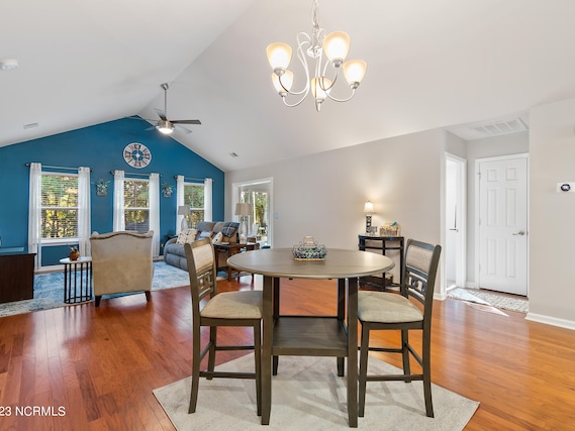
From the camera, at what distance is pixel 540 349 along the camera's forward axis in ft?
8.25

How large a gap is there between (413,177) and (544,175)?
1.49 meters

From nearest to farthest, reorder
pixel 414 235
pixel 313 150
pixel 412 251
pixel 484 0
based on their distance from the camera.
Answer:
pixel 412 251, pixel 484 0, pixel 414 235, pixel 313 150

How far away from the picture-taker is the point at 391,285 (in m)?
4.24

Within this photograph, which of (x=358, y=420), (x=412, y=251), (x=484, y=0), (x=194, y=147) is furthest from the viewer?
(x=194, y=147)

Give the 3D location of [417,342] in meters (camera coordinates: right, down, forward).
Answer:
(1.18, 1.15, 2.68)

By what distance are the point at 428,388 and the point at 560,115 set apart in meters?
3.15

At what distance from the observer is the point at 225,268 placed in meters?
5.41

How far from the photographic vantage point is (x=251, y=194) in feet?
27.4

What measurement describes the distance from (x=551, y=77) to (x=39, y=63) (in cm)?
496

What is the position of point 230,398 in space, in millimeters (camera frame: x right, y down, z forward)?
(-356, 1157, 1914)

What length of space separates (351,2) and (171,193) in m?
6.14

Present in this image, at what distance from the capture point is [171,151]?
7686 mm

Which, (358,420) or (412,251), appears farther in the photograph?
(412,251)

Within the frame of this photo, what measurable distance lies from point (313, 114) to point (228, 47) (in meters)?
1.55

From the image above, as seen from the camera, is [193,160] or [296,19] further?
[193,160]

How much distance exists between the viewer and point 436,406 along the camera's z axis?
1.78 metres

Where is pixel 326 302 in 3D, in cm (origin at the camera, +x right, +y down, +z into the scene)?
(51, 113, 387)

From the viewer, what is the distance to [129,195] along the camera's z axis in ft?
23.5

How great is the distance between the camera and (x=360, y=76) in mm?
2088

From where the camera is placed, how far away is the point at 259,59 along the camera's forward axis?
4.02 metres

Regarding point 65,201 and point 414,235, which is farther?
point 65,201

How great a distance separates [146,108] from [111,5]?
4561mm
